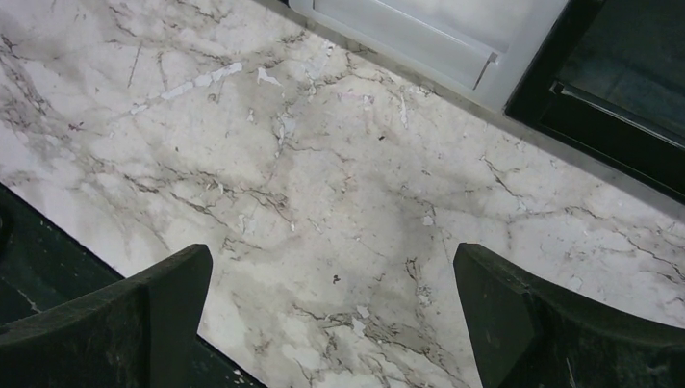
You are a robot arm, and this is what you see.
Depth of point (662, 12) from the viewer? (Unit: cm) 19.2 cm
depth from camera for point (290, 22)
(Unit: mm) 251 mm
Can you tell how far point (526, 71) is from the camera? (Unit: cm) 16.9 cm
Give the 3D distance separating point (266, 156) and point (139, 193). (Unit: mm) 102 mm
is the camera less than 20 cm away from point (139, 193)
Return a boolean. false
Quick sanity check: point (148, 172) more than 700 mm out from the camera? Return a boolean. false
